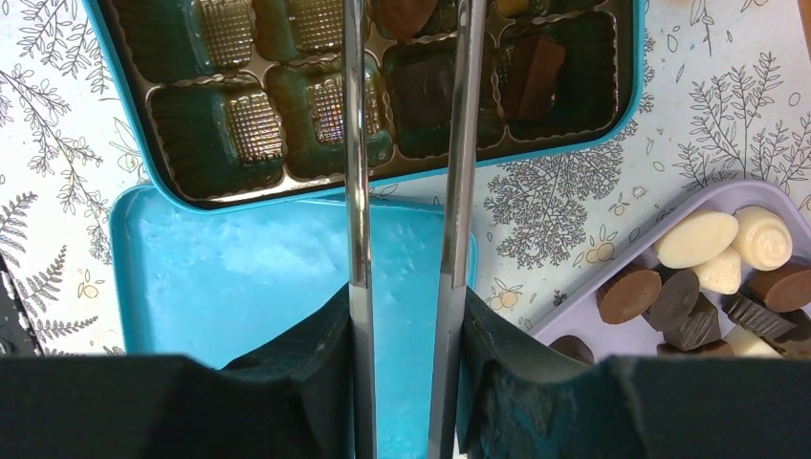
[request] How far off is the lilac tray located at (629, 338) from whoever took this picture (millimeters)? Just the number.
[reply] 247
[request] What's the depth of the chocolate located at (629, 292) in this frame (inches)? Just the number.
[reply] 9
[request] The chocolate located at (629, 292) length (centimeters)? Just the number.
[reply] 4
